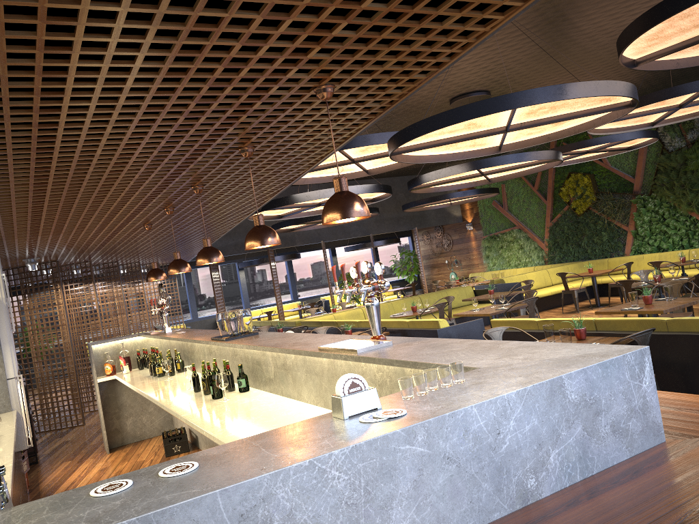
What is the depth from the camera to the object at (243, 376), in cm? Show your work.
Edge pixels: (239, 364), (244, 392)
Real span parallel to the image plane ~ 23.1 cm
Span in pixels = sqrt((244 - 239)**2 + (392 - 364)**2) = 28 px
Focal length ~ 610 px
Distance = focal length * real span / span in pixels = 610 * 23.1 / 28 = 503.2 cm
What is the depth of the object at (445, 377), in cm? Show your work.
Edge pixels: (442, 365), (447, 387)
Real span parallel to the image plane ~ 6.6 cm
Span in pixels = sqrt((447 - 442)**2 + (387 - 365)**2) = 23 px
Distance = focal length * real span / span in pixels = 610 * 6.6 / 23 = 175.0 cm
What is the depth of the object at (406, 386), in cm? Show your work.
Edge pixels: (404, 377), (408, 399)
Real span parallel to the image plane ~ 6.5 cm
Span in pixels = sqrt((408 - 404)**2 + (399 - 377)**2) = 22 px
Distance = focal length * real span / span in pixels = 610 * 6.5 / 22 = 180.2 cm
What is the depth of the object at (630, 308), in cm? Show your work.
Edge pixels: (620, 309), (642, 307)
Real span parallel to the image plane ~ 26.1 cm
Span in pixels = sqrt((642 - 620)**2 + (309 - 307)**2) = 22 px
Distance = focal length * real span / span in pixels = 610 * 26.1 / 22 = 723.7 cm
